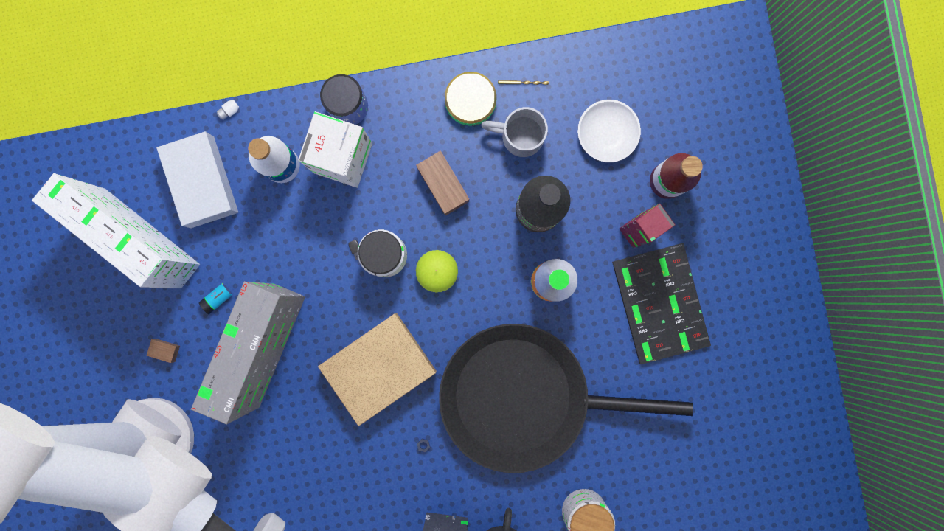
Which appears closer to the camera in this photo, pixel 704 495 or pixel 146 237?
pixel 146 237

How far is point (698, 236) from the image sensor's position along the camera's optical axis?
2.087 m

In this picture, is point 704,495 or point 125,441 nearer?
point 125,441

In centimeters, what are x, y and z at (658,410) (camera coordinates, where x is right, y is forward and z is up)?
(29.6, 201.5, -23.1)

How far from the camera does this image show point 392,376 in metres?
2.018

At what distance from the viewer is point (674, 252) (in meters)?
2.073

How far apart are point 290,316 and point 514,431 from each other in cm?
41.2

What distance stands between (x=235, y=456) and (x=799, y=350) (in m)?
0.943

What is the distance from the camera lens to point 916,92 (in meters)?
1.569

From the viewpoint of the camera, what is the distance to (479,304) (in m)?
2.083

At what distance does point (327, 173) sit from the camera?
1.969 metres

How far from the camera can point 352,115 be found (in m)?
1.990

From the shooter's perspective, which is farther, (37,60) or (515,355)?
(37,60)

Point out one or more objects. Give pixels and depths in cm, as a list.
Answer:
- box (248, 351): 179.7 cm

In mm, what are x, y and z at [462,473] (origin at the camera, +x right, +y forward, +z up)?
(-16, 2076, -342)

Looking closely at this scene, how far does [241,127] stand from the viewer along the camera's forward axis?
2.090 m

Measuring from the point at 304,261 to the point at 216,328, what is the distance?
181 millimetres

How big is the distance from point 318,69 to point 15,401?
103.9 centimetres
